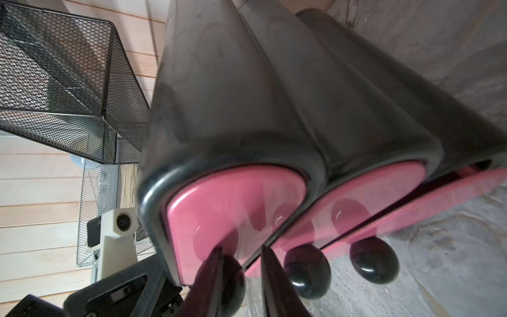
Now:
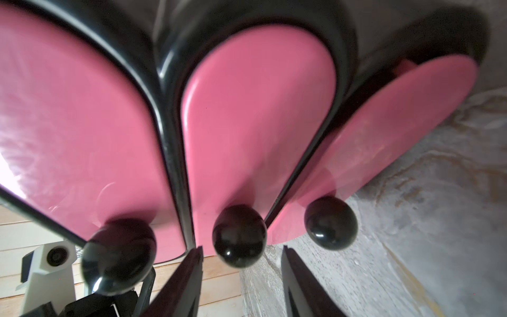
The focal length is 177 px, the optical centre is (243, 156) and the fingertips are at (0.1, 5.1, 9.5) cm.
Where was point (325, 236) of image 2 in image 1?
[373, 273]
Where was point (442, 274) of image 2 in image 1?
[471, 310]
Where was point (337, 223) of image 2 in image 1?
[381, 261]
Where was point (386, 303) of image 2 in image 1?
out of view
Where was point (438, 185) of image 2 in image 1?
[468, 239]
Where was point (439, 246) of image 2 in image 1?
[468, 287]
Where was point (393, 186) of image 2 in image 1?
[426, 233]
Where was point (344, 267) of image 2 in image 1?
[373, 293]
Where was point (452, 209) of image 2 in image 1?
[480, 260]
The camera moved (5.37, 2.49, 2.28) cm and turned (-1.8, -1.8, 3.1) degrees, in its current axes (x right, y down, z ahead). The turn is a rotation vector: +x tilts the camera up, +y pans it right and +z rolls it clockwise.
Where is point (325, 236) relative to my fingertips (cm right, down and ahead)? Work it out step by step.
Same point in image 1: (373, 273)
Lens distortion: small
Corrected for the turn = (373, 273) rotated by (1.8, 1.8, -3.1) degrees = (385, 261)
Disparity in x = 385 - 325 = 60 px
Pixels from centre = 385 - 243 = 142 px
Depth = (focal length · move right - pixels from centre · move ahead) / disparity = (177 · 5.37 - 142 · 2.28) / 60 = (950.49 - 323.76) / 60 = 626.73 / 60 = 10.4 cm
Right of the camera ≈ 4.8 cm
Down from the camera ≈ 4.4 cm
Offset = (right, down, depth) - fingertips = (4.8, 4.4, 10.4) - (0.1, 5.1, 9.5) = (4.7, -0.7, 0.9) cm
Between the fingers? maybe
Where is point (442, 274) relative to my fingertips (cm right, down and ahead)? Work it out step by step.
Same point in image 1: (471, 310)
Lens distortion: small
Corrected for the turn = (471, 310) rotated by (1.8, 1.8, -3.1) degrees = (488, 294)
Disparity in x = 488 - 442 = 46 px
Pixels from centre = 488 - 243 = 245 px
Depth = (focal length · move right - pixels from centre · move ahead) / disparity = (177 · 5.37 - 245 · 2.28) / 46 = (950.49 - 558.6) / 46 = 391.89 / 46 = 8.5 cm
Right of the camera ≈ 9.6 cm
Down from the camera ≈ 5.3 cm
Offset = (right, down, depth) - fingertips = (9.6, 5.3, 8.5) - (0.1, 5.1, 9.5) = (9.5, 0.2, -1.0) cm
Between the fingers? no
